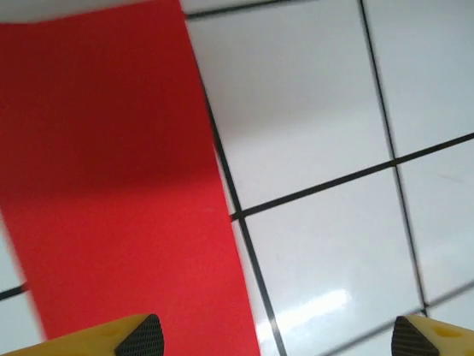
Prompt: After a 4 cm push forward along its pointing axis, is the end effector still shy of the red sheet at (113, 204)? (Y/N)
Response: Y

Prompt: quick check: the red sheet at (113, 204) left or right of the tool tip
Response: My answer: left.

